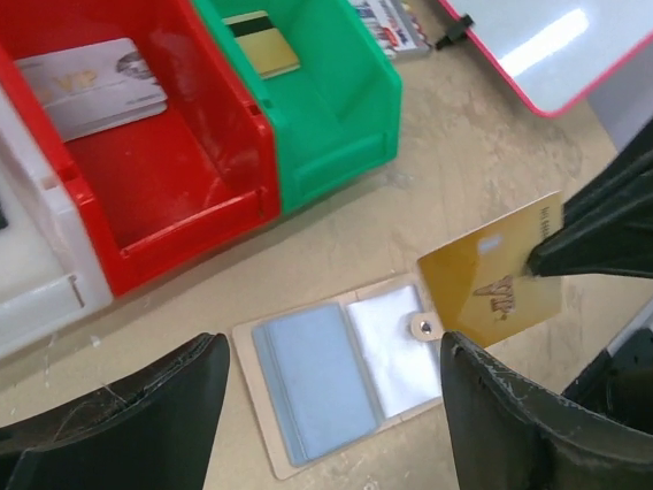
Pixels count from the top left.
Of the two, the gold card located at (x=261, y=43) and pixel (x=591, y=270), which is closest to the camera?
pixel (x=591, y=270)
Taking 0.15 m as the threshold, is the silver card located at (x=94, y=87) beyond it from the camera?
yes
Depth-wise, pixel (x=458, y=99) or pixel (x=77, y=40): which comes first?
pixel (x=77, y=40)
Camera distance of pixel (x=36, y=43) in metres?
0.32 m
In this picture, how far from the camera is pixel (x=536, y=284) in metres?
0.19 m
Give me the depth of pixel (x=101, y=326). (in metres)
0.31 m
